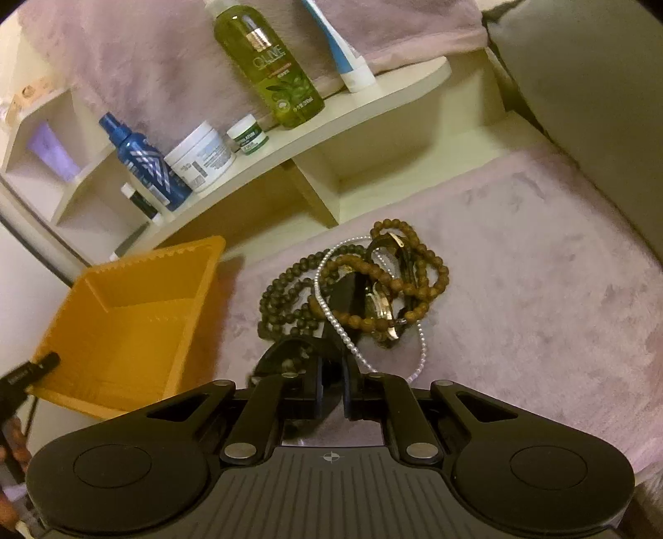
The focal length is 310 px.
3D dist the spot at (506,227) to the spot at (528,336): 86 mm
3D dist the spot at (302,74) to the spot at (566,237): 251 mm
3D dist the spot at (258,298) to the spot at (440,208): 187 mm
